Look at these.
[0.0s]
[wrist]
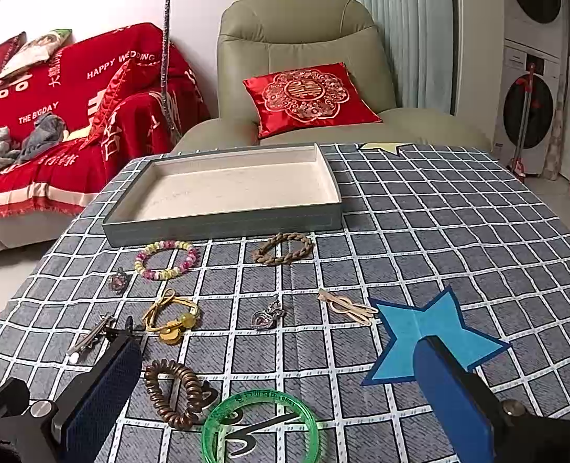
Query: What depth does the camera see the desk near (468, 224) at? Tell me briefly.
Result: It's roughly 0.37 metres from the lens.
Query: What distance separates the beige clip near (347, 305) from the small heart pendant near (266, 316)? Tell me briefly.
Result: approx 0.07 metres
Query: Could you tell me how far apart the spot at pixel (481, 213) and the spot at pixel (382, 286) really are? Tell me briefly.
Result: Roughly 0.22 metres in a straight line.
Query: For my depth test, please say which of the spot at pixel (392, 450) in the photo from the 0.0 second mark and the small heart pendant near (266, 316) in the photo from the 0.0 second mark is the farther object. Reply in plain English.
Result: the small heart pendant near (266, 316) in the photo from the 0.0 second mark
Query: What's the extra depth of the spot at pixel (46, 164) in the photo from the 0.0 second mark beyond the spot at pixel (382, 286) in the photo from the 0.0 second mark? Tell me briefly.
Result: Estimated 0.73 metres.
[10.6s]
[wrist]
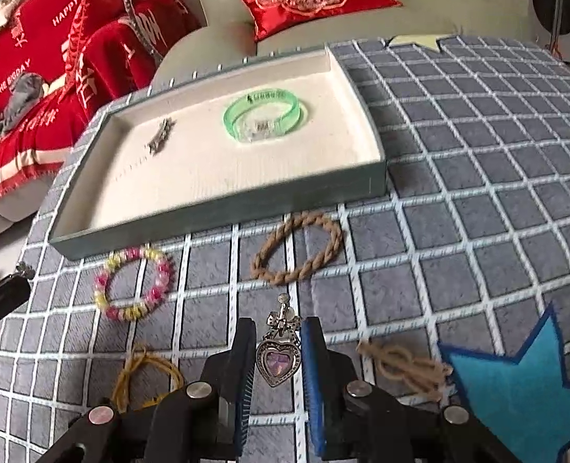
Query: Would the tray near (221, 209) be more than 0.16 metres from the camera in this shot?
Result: yes
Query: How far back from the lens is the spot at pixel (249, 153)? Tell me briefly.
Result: Somewhere near 0.28 metres.
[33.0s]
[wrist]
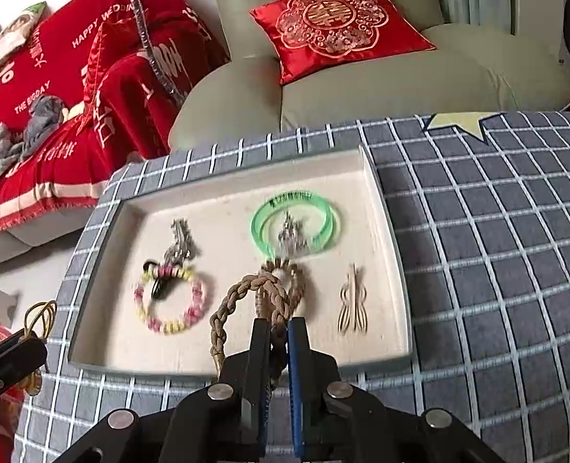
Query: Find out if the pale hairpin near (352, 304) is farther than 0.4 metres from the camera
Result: no
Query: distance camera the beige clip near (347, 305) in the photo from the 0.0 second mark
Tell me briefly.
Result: Depth: 0.27 metres.
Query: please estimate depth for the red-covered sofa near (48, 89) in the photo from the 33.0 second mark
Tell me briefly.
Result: It's about 1.17 metres away.
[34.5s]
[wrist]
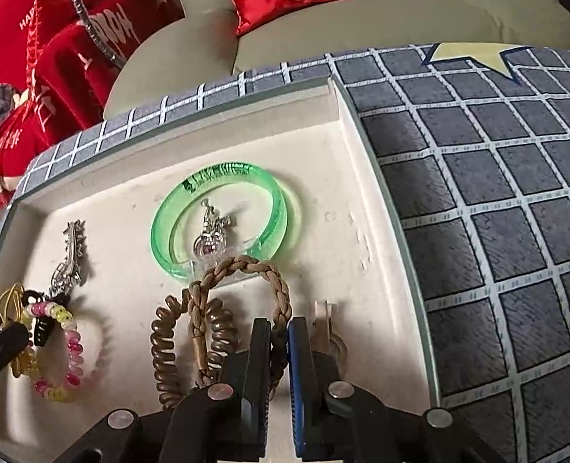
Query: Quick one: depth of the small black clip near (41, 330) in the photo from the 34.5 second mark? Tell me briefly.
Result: Looks like 0.16 metres.
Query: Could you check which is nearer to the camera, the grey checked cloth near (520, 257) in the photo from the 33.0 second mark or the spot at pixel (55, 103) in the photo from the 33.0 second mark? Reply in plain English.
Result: The grey checked cloth near (520, 257) in the photo from the 33.0 second mark.
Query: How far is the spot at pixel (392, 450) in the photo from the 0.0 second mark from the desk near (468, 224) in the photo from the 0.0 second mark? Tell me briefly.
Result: Around 0.30 metres, point to point.
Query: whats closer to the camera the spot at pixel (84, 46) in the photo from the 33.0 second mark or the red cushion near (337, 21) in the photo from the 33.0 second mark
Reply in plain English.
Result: the red cushion near (337, 21) in the photo from the 33.0 second mark
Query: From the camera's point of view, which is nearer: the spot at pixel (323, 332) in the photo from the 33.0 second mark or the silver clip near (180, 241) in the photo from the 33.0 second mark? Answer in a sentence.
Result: The spot at pixel (323, 332) in the photo from the 33.0 second mark is closer.
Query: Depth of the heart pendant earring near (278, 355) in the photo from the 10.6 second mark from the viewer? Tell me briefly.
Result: About 0.12 metres from the camera.
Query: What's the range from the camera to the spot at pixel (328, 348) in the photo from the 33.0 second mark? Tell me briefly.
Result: About 0.22 metres.
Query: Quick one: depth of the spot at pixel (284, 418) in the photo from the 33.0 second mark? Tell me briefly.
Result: It's 0.20 metres away.
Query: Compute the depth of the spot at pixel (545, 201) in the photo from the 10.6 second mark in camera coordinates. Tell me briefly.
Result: Estimated at 0.19 metres.
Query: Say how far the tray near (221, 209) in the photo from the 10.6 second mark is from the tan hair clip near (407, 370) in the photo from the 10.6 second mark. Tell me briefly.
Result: Best guess: 0.16 metres.
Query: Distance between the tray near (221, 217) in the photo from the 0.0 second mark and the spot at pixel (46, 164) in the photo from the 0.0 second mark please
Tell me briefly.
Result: About 1.14 metres, straight-line.
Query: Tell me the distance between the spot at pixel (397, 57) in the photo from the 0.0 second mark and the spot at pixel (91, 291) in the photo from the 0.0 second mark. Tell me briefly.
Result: 1.53 metres or so.
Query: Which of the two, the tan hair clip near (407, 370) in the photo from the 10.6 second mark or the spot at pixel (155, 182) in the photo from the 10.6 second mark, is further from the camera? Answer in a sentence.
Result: The more distant is the spot at pixel (155, 182) in the photo from the 10.6 second mark.
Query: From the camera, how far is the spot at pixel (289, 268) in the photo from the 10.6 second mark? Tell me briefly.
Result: 0.21 metres from the camera.
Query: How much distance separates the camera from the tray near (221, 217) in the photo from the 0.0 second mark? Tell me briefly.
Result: About 0.35 metres from the camera.
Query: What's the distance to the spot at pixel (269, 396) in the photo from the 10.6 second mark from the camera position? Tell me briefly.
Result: Maybe 0.16 metres.
